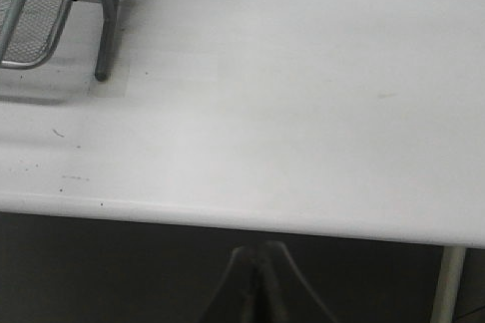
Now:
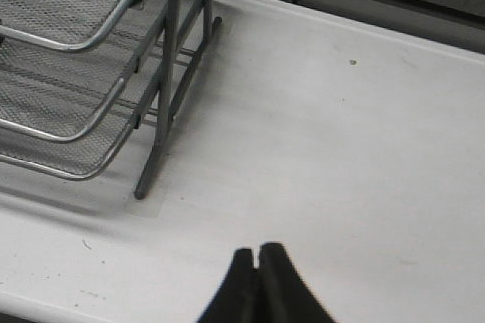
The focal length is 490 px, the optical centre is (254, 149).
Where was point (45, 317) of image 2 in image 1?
[33, 207]
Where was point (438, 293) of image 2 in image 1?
[419, 119]
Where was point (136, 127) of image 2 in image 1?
[74, 0]
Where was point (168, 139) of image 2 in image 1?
[118, 14]
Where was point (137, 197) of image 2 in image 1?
[99, 79]
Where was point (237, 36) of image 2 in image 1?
out of view
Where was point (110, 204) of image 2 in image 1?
[73, 91]
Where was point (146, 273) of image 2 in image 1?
[124, 150]
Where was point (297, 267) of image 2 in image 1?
[276, 119]
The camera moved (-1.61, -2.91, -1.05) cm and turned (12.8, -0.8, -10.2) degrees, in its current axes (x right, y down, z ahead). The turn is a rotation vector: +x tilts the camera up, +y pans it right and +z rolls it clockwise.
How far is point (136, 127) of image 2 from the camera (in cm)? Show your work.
Match in image 1: (74, 0)
Lens distortion: small
Corrected for the turn = (74, 0) rotated by (-12.8, 0.8, 10.2) degrees = (108, 87)
Parallax in y = 87 − 127 = -40 px
Pixels from centre = 87 − 149 = -62 px
Depth = (focal length × move down − pixels from centre × move ahead) ÷ parallax = (490 × (-2.91) − (-62) × (-1.05)) ÷ (-40) = (-1425.9 − 65.1) ÷ (-40) = -1491 ÷ (-40) = 37.3 cm
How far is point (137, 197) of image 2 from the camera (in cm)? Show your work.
Match in image 1: (99, 79)
Lens distortion: small
Corrected for the turn = (99, 79) rotated by (-12.8, 0.8, 10.2) degrees = (113, 163)
Parallax in y = 163 − 197 = -34 px
Pixels from centre = 163 − 149 = 14 px
Depth = (focal length × move down − pixels from centre × move ahead) ÷ parallax = (490 × (-2.91) − 14 × (-1.05)) ÷ (-34) = (-1425.9 − (-14.7)) ÷ (-34) = -1411.2 ÷ (-34) = 41.5 cm
